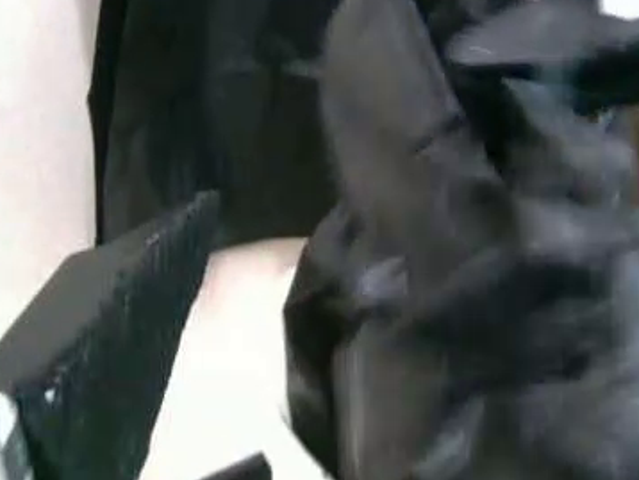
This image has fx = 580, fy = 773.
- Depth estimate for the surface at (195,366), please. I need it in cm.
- Estimated at 53 cm.
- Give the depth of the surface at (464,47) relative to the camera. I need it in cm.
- That's 12 cm.
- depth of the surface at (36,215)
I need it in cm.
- About 43 cm from the camera.
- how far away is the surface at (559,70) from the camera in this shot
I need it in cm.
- It's about 11 cm away.
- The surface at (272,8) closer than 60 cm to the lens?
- yes
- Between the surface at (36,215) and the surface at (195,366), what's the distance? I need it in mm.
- It's about 163 mm.
